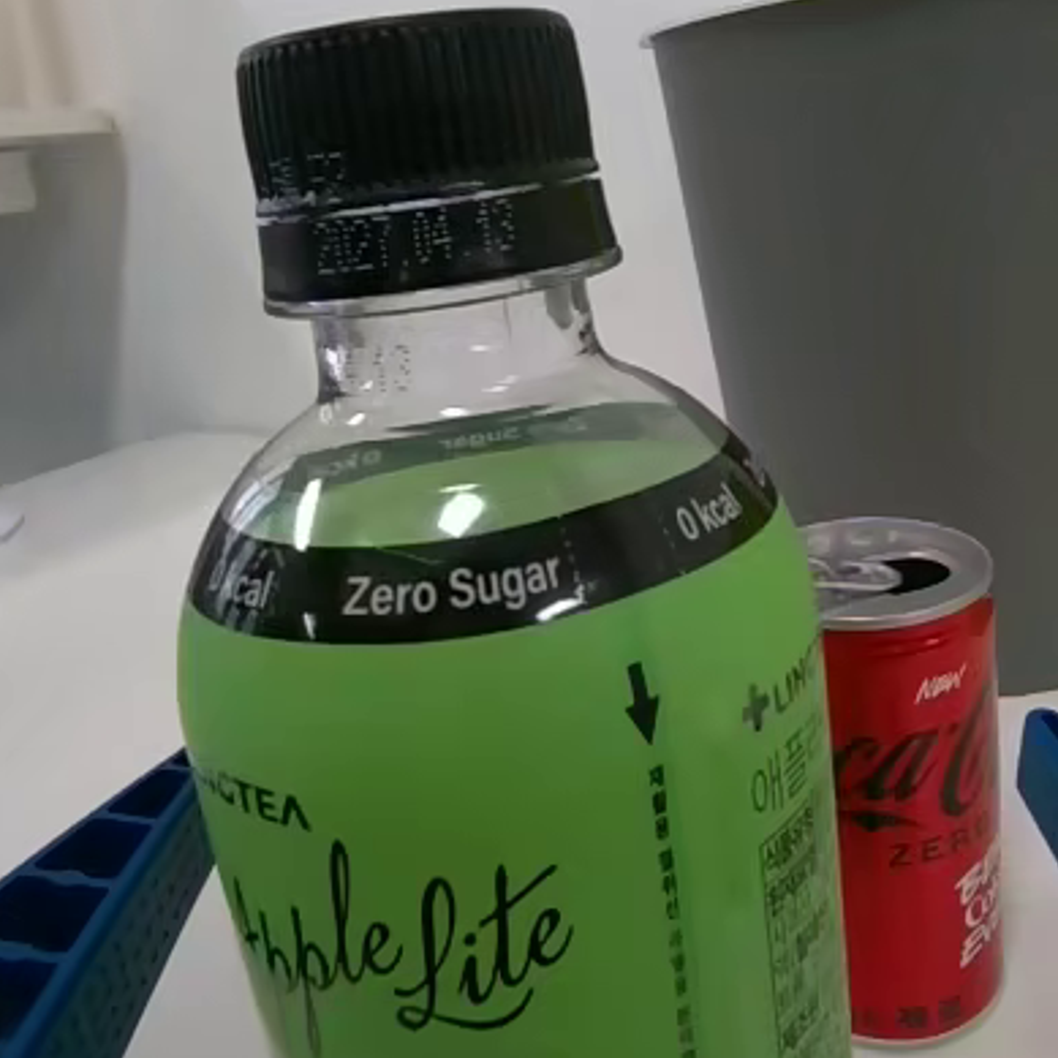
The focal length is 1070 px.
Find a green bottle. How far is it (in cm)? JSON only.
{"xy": [529, 852], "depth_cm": 8.2}
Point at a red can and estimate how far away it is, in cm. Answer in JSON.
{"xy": [907, 779], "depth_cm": 20.7}
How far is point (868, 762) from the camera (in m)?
0.207
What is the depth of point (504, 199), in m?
0.088
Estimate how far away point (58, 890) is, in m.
0.116
